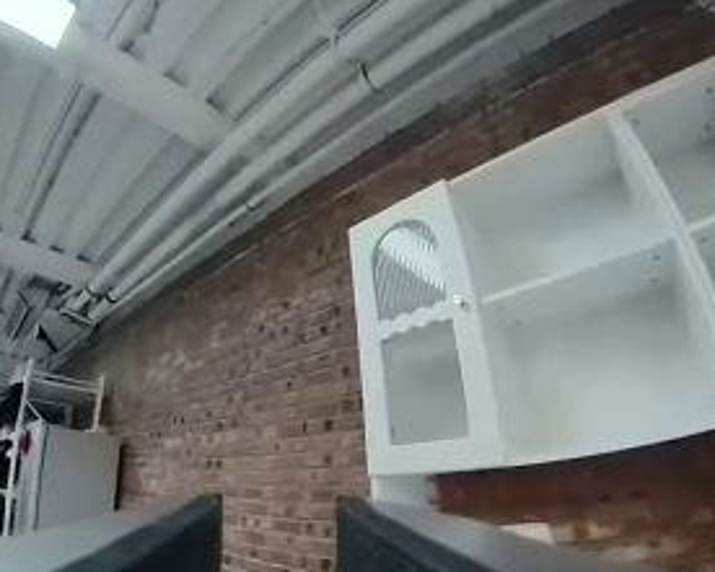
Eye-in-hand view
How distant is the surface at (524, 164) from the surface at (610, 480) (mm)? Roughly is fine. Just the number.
760
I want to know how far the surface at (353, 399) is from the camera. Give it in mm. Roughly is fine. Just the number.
1325
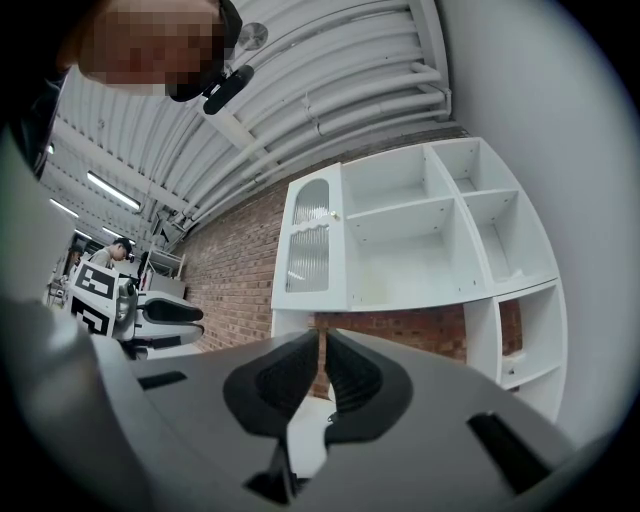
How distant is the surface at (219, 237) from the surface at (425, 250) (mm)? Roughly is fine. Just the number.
2172
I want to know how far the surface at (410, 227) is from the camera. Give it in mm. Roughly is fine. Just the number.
576
